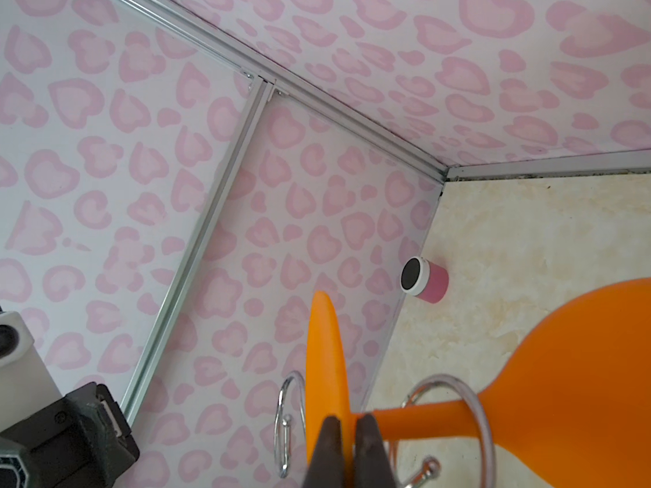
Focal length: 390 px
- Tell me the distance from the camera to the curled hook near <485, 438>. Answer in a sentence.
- It's 11.4 cm away.
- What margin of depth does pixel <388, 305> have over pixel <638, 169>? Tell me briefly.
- Close to 40.4 cm.
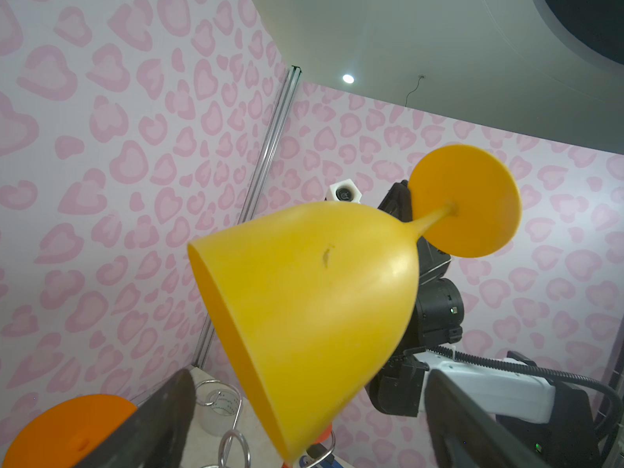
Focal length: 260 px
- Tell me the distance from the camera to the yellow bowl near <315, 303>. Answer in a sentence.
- It's 9.0 cm away.
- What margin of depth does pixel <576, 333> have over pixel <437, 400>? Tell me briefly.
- Close to 57.3 cm.
